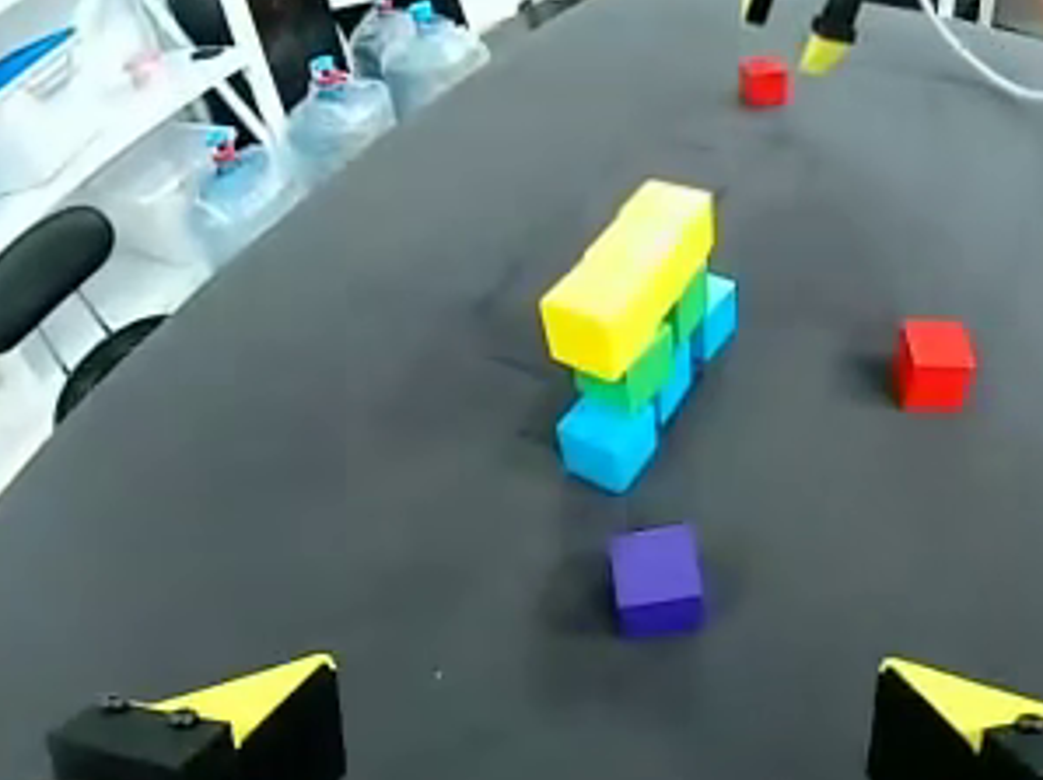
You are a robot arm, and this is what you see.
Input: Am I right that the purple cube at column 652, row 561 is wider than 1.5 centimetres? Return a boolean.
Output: true
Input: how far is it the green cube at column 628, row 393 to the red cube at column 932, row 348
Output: 14.4 centimetres
